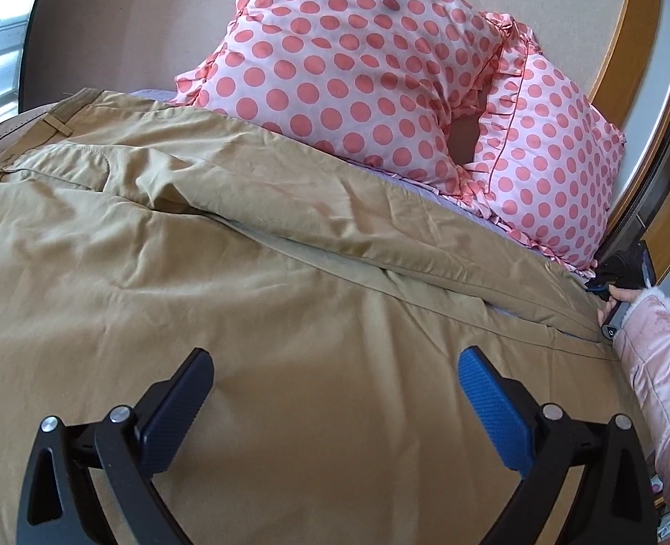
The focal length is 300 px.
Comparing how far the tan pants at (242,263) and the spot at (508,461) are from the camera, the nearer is the spot at (508,461).
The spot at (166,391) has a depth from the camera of 7.6 cm.
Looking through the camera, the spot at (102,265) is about 12.0 cm away.
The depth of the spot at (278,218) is 17.9 cm.
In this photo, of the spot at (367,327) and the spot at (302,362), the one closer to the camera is the spot at (302,362).
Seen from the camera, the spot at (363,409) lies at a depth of 13.0 cm.
